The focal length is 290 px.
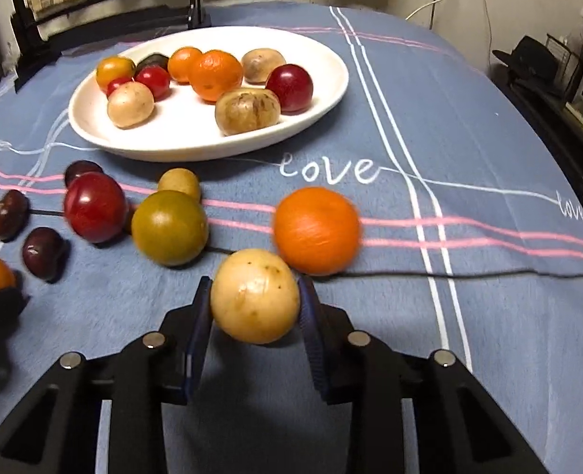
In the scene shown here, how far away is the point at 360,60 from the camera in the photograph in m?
0.280

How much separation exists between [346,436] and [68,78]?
462mm

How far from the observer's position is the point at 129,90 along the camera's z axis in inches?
7.22

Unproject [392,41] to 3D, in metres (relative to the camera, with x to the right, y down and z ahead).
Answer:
(0.151, -0.267, 0.324)

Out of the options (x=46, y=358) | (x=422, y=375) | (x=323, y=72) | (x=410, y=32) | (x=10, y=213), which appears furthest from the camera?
(x=410, y=32)

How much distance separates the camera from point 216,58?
0.195 m

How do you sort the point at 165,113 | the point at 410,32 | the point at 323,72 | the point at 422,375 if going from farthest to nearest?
the point at 410,32, the point at 323,72, the point at 165,113, the point at 422,375

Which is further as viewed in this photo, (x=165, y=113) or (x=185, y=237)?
(x=165, y=113)

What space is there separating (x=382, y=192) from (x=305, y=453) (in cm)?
14.7

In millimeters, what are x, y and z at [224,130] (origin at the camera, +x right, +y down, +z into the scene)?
(-44, -71, 180)

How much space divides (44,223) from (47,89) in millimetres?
275

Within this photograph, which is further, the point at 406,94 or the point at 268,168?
the point at 406,94

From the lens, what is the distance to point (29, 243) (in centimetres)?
11.9

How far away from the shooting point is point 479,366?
115 millimetres

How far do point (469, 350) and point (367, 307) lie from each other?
6.2 centimetres

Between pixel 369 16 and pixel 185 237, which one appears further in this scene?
pixel 369 16

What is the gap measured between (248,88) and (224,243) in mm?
108

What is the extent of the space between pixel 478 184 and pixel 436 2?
101.8cm

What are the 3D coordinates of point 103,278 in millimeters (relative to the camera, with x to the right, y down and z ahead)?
(-103, 26, 136)

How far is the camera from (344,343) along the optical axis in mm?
82

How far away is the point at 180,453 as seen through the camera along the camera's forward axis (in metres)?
0.093

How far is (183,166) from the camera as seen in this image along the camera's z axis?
0.186 meters

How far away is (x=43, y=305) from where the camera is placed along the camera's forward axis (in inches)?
4.80
